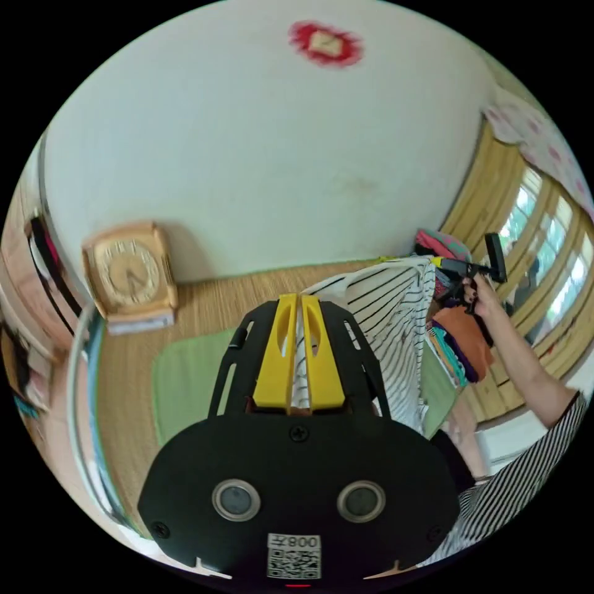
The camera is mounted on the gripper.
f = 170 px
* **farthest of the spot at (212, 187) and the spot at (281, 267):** spot at (281, 267)
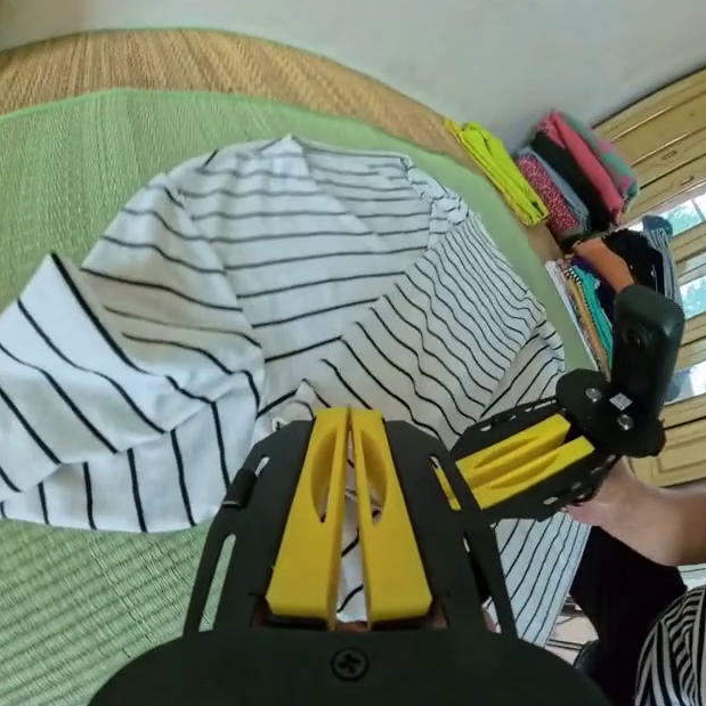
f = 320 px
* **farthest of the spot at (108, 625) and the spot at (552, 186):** spot at (552, 186)
